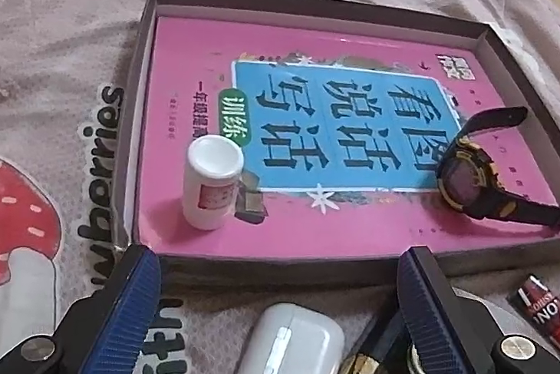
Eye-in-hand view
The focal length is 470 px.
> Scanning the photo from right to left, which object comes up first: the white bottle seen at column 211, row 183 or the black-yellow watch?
the black-yellow watch
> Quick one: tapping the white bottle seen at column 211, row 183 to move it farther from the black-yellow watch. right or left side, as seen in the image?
right
